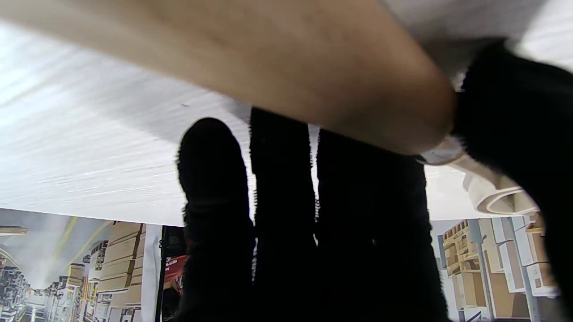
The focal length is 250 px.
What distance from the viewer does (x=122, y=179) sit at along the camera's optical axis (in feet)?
0.55

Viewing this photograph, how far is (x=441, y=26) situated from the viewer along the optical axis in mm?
60

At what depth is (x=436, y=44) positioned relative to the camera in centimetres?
6.7

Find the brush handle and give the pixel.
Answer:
[268, 58]

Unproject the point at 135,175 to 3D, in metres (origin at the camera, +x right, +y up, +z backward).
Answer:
(-0.103, -0.010, -0.161)

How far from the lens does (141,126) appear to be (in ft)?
0.33

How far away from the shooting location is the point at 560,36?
0.06m

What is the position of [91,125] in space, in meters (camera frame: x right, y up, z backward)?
(-0.082, 0.014, -0.099)

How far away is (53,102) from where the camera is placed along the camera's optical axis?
0.08m

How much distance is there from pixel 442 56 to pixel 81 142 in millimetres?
150

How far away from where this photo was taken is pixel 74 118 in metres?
0.09

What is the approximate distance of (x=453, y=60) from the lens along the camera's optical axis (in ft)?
0.24

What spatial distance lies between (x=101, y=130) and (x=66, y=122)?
0.46 inches
